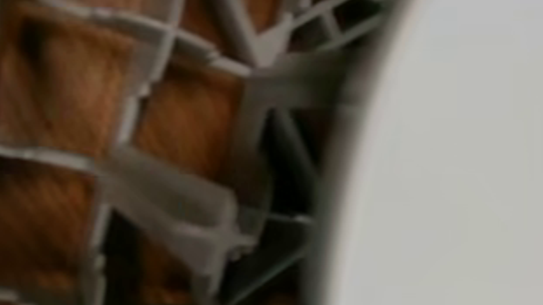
point (281, 276) depth from viewpoint - 17.7 cm
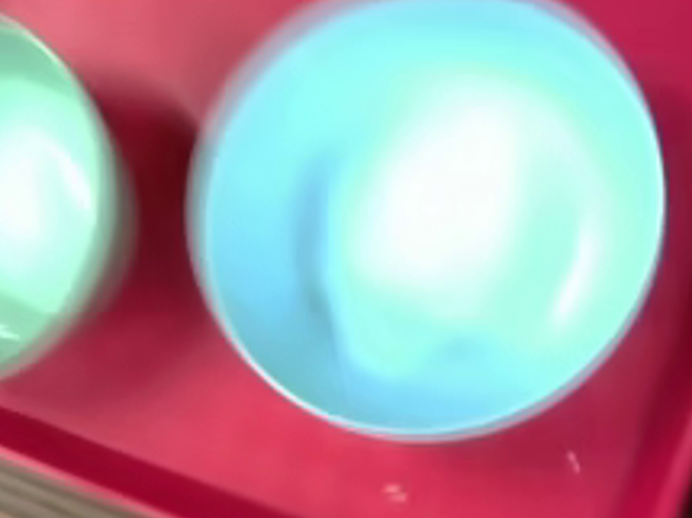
point (674, 461) depth from viewpoint - 30.1 cm
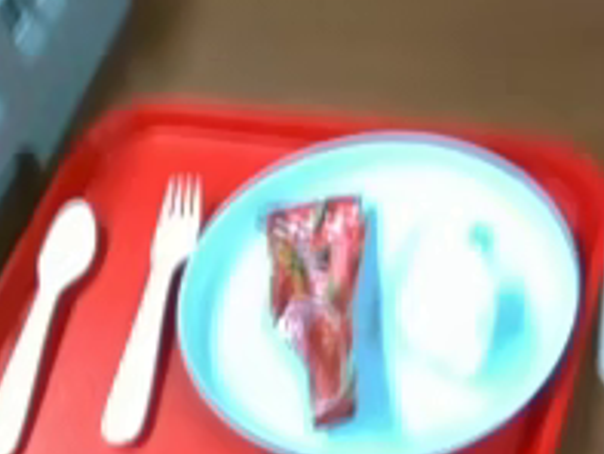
point (10, 400) depth from viewpoint - 50.4 cm
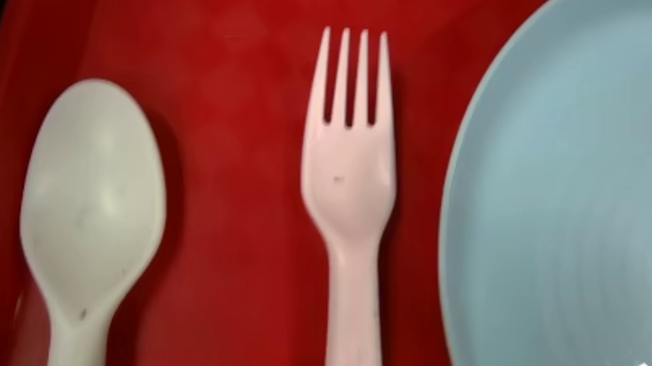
point (602, 269) depth from viewpoint - 15.1 cm
